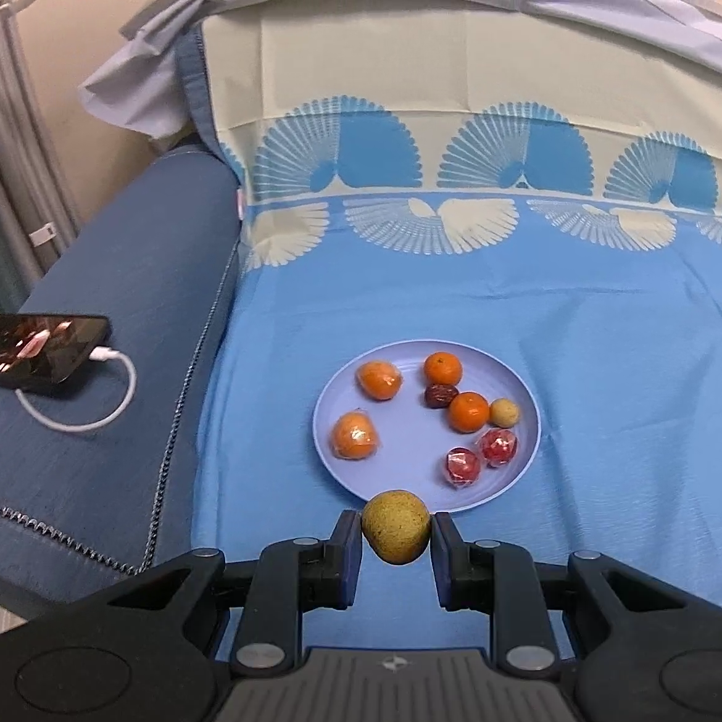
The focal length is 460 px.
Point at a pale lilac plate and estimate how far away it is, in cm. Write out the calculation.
Position in the image: (416, 437)
Edges: (316, 405), (538, 444)
Apparent size = √((538 − 316)² + (444 − 405)²) = 225 px
Real size ≈ 19.9 cm
Depth = focal length × real size ÷ apparent size = 460 × 19.9 ÷ 225 = 40.7 cm
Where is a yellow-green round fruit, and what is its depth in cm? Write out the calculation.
Position in the image: (396, 518)
Edges: (396, 490), (396, 564)
Apparent size = 564 − 490 = 74 px
Real size ≈ 2.3 cm
Depth = focal length × real size ÷ apparent size = 460 × 2.3 ÷ 74 = 14.3 cm
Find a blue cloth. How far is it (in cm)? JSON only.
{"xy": [659, 362], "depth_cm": 45.8}
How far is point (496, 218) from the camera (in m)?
0.663
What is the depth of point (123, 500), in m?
0.278
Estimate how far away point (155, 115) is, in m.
0.557
